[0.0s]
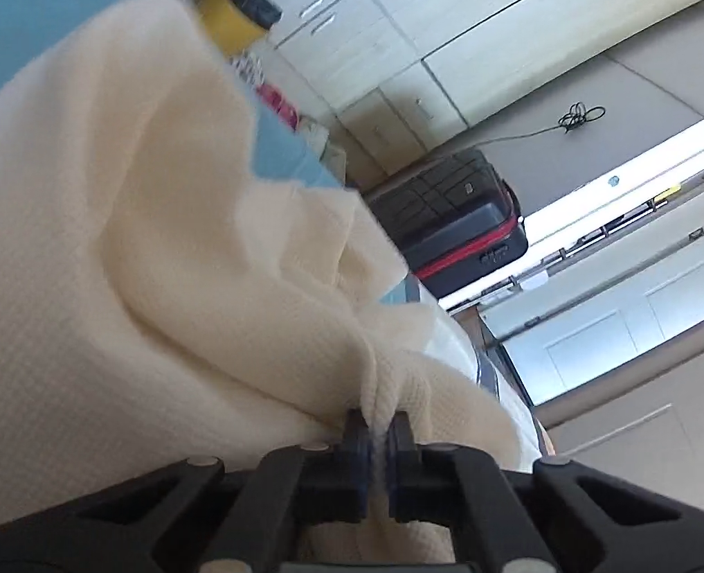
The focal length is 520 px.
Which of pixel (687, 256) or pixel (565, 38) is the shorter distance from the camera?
Pixel (565, 38)
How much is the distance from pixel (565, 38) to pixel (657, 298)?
1.69 m
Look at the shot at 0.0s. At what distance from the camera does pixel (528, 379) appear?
2.88 m
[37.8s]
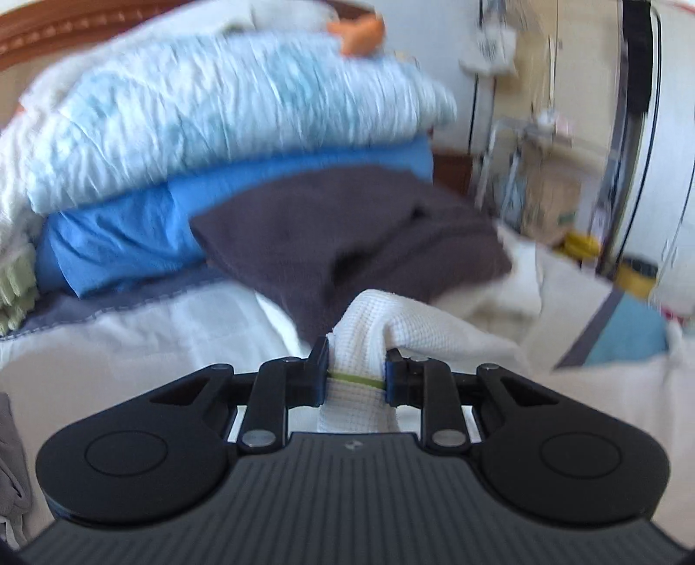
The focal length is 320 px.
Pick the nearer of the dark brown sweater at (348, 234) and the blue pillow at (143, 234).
The dark brown sweater
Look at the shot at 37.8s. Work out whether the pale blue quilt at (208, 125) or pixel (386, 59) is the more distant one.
Pixel (386, 59)
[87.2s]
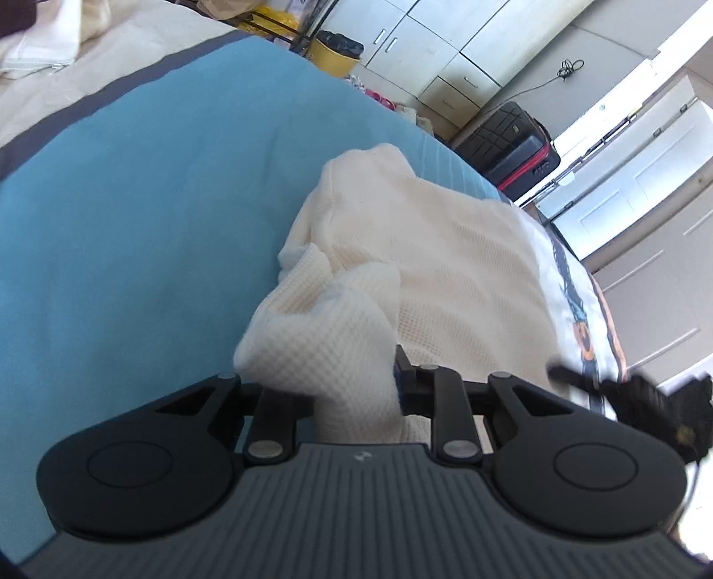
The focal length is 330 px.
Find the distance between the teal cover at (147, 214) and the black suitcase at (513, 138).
1.21 m
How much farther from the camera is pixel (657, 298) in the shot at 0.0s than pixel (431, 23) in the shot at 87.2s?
1.33 m
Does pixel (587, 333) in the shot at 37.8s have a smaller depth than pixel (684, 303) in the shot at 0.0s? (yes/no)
Yes
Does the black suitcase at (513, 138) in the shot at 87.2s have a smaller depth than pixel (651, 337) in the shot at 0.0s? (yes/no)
Yes
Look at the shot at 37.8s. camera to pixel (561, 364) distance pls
0.32 m
